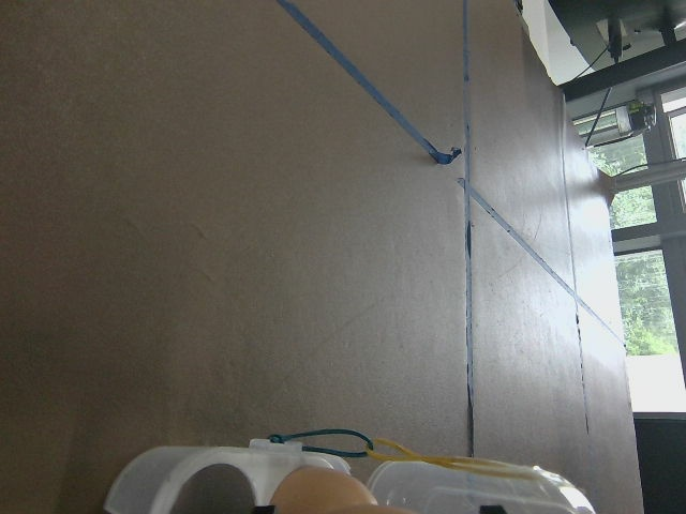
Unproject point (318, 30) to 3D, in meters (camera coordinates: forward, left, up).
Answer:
(0.335, 0.017, 0.154)

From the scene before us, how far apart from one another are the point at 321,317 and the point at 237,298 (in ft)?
0.21

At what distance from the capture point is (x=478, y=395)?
44.3cm

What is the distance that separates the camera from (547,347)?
0.63m

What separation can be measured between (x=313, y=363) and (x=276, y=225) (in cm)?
7.9

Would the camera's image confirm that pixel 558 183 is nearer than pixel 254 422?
No

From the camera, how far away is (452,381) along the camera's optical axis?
1.338ft

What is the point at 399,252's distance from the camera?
37.4 cm

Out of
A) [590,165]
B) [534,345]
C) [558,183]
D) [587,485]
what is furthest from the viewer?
[590,165]

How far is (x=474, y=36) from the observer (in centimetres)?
60.1

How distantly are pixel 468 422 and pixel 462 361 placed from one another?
50mm

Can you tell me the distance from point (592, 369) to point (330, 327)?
67.0 centimetres

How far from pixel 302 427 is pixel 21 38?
8.31 inches

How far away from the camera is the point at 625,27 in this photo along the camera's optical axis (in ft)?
3.11

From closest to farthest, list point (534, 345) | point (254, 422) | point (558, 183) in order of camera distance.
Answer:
point (254, 422) → point (534, 345) → point (558, 183)

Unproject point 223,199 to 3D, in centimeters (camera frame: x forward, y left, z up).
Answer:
(24.4, 5.9, 3.0)

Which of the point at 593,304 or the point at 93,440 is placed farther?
the point at 593,304

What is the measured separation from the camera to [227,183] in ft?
0.81

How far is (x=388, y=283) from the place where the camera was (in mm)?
355

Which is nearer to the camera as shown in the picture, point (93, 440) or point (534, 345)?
point (93, 440)

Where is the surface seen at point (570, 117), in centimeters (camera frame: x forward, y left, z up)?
(102.1, -46.6, 29.3)

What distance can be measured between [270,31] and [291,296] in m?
0.16

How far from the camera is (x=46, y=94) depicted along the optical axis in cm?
18.4
